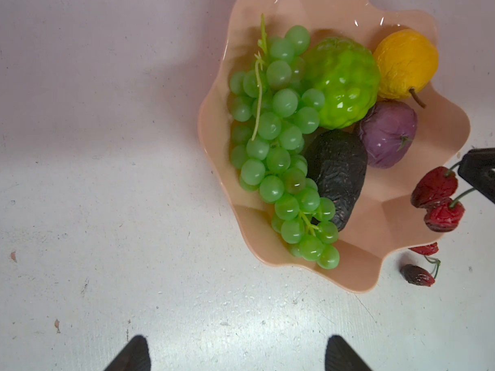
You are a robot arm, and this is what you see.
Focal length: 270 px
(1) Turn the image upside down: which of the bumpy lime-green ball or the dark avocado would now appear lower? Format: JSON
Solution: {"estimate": "the bumpy lime-green ball"}
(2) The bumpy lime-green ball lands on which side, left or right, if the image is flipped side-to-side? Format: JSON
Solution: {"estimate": "left"}
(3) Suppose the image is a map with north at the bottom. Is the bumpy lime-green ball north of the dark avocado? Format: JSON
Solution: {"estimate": "no"}
